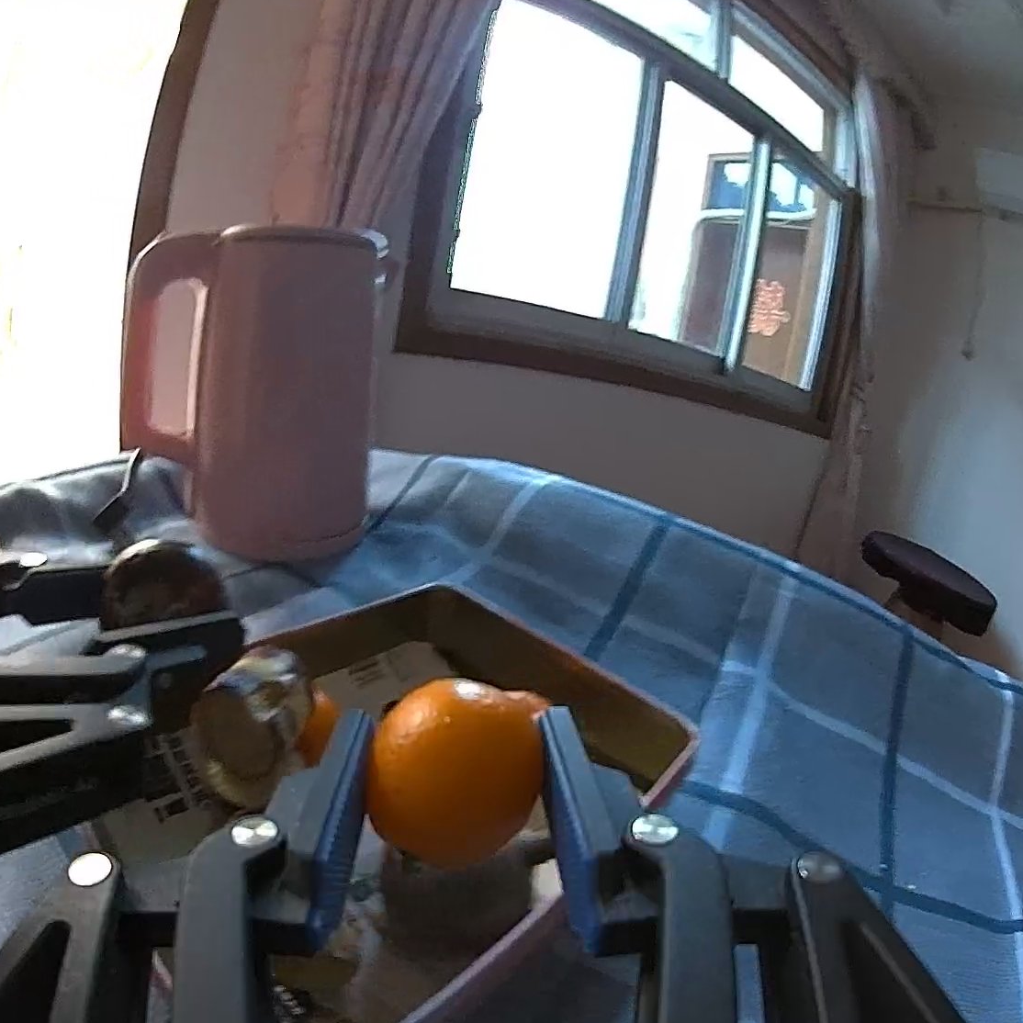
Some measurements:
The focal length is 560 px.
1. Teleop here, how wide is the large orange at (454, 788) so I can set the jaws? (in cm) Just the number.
3.3
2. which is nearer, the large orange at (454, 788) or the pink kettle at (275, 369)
large orange
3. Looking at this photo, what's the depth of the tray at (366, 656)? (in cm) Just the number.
26.9
